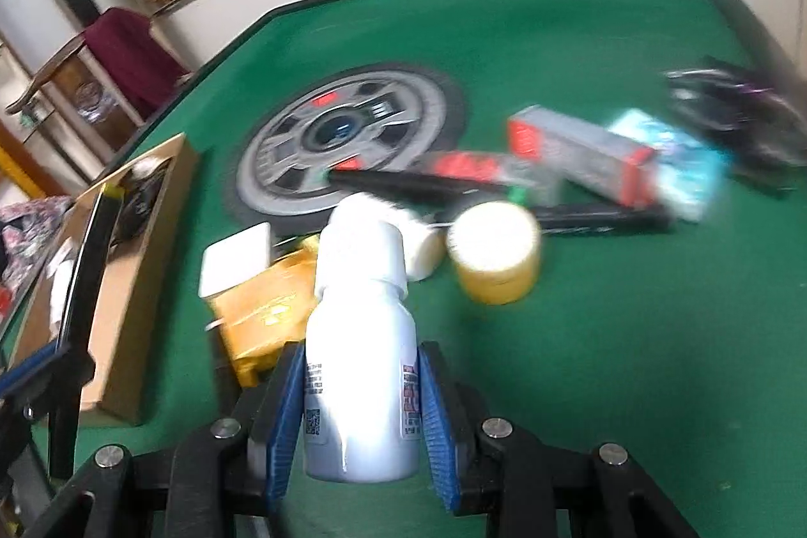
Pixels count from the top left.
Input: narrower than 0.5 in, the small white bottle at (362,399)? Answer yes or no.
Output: no
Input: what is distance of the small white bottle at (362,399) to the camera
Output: 3.9 in
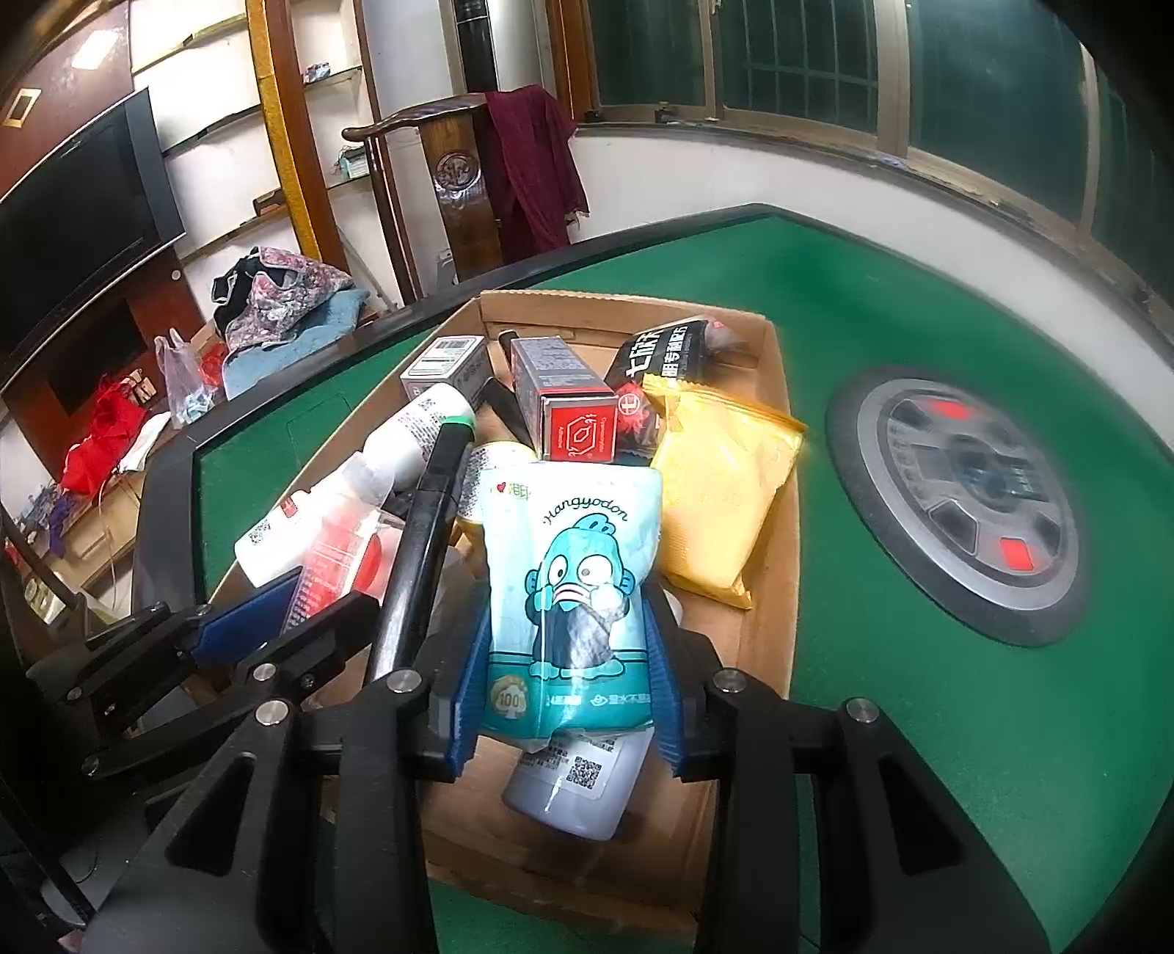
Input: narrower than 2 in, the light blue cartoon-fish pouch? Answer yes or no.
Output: yes
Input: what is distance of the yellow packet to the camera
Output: 6.2 in
